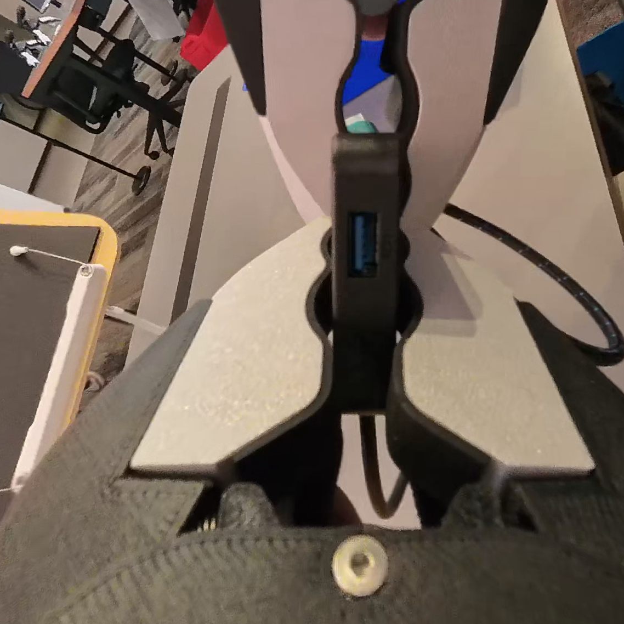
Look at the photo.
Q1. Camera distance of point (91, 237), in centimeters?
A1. 50.3 centimeters

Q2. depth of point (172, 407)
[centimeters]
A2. 7.7 centimeters

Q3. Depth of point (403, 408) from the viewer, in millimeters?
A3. 72 millimeters

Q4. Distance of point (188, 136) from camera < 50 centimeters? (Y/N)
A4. N

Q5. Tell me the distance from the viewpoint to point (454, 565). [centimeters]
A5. 5.1 centimeters

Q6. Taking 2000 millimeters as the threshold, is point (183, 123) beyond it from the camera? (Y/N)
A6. N

